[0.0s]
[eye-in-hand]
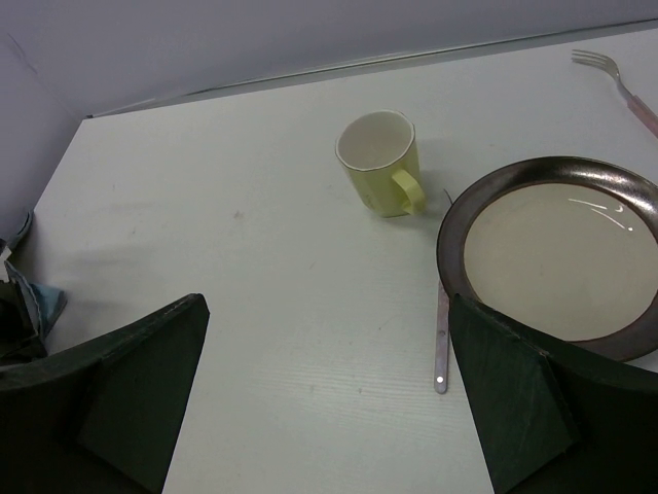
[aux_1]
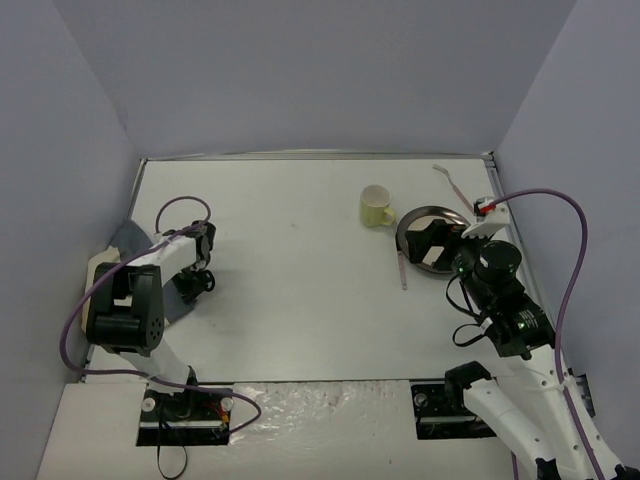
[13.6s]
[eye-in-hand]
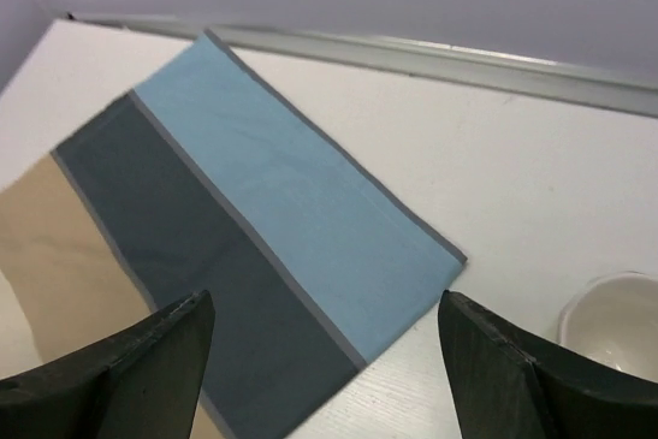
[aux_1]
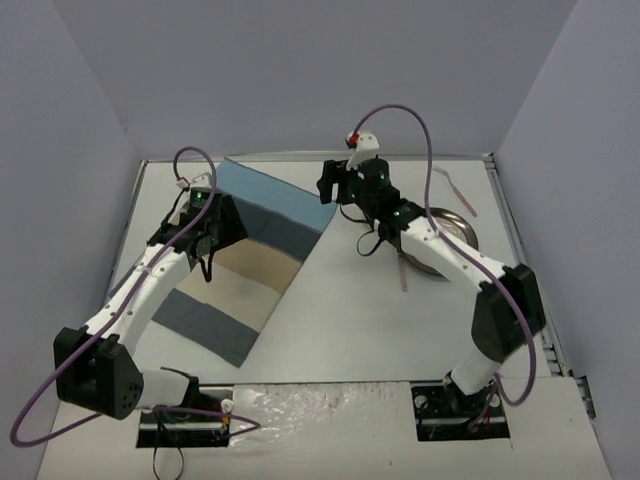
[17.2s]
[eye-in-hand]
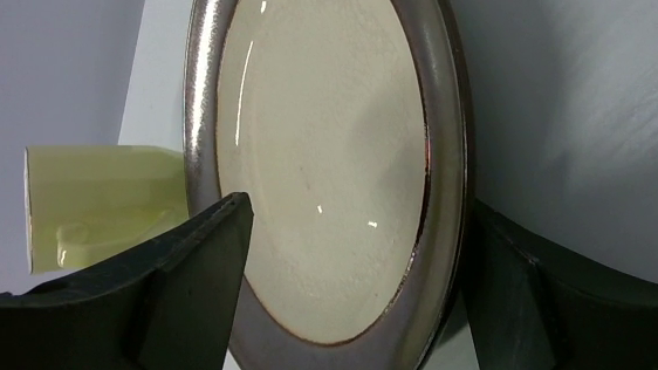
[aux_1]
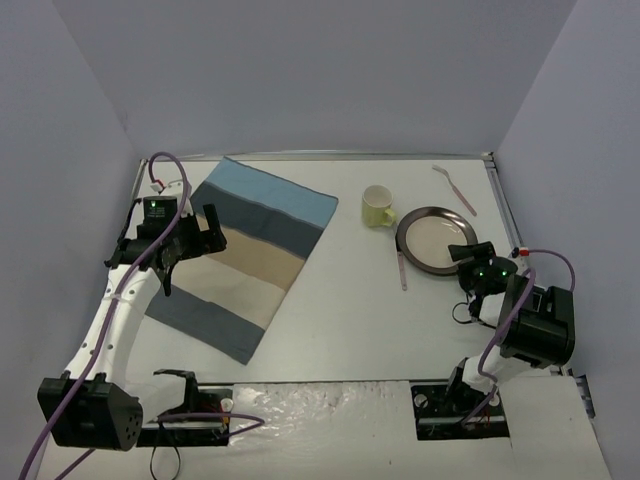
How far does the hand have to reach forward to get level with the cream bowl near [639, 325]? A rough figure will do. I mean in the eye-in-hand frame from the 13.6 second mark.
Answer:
Roughly 46 millimetres.
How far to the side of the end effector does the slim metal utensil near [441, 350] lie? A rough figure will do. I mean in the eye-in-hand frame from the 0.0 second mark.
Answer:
Right: 114 millimetres.
